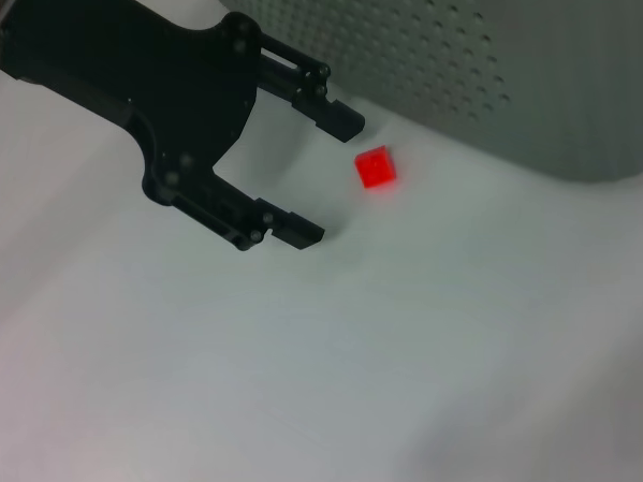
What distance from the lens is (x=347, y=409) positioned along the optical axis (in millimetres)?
277

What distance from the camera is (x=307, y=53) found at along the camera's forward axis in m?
0.342

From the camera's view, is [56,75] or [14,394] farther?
[14,394]

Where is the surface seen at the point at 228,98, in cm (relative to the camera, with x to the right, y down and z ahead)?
(-3.6, -5.5, 25.1)

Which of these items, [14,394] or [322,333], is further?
[14,394]

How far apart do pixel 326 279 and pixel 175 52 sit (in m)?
0.129

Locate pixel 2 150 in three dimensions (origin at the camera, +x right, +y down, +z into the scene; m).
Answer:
(-0.238, -0.067, 0.496)

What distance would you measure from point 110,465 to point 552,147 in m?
0.251

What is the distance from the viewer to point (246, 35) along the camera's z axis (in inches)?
10.01

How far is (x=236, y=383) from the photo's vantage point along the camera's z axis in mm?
309

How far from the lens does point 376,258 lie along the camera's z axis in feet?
1.000

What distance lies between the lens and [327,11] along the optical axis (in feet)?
0.915

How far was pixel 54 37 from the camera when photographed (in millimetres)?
203

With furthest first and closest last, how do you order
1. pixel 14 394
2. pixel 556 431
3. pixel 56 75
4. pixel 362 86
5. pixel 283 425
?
pixel 14 394 > pixel 362 86 > pixel 283 425 > pixel 556 431 > pixel 56 75

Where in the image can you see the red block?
[377, 168]

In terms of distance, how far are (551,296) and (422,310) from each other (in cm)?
5.4

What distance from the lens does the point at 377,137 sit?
0.337 meters

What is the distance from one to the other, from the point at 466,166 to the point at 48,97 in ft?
1.128
